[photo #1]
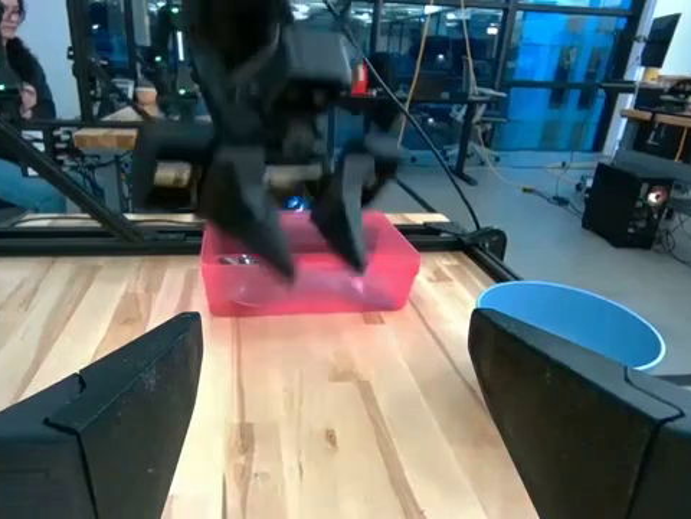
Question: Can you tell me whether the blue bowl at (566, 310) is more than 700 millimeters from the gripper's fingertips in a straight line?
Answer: No.

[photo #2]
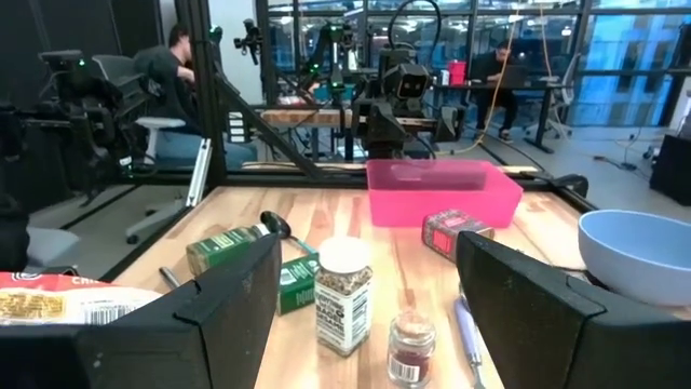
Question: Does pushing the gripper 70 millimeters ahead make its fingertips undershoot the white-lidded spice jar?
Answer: Yes.

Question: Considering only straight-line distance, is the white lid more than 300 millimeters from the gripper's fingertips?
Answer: No.

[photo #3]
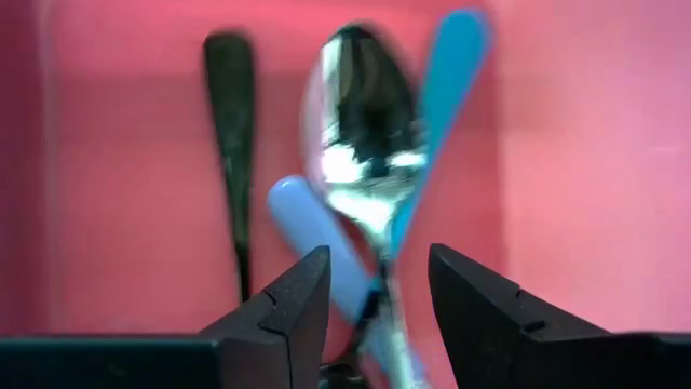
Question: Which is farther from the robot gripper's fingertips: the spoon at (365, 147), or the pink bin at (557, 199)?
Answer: pink bin

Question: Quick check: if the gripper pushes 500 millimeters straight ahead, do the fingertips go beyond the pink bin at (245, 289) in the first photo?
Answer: Yes.

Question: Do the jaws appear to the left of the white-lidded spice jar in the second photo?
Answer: No.

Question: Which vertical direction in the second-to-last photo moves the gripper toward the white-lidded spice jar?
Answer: down

